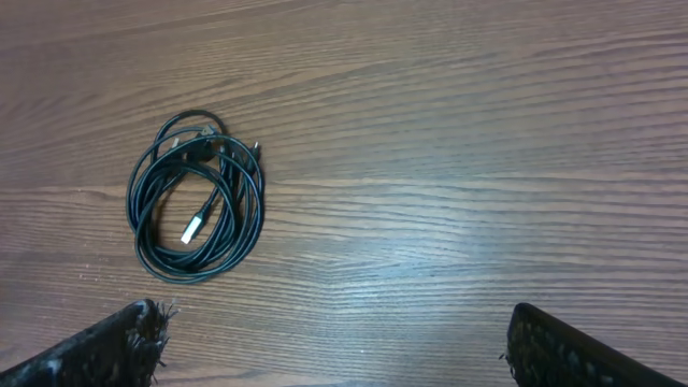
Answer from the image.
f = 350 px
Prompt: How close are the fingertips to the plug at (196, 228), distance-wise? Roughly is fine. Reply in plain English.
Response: Distance from the fingertips to the plug at (196, 228): 27 cm.

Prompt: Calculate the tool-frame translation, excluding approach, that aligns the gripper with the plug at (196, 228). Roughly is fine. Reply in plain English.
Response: It's 14 cm to the left and 10 cm down.

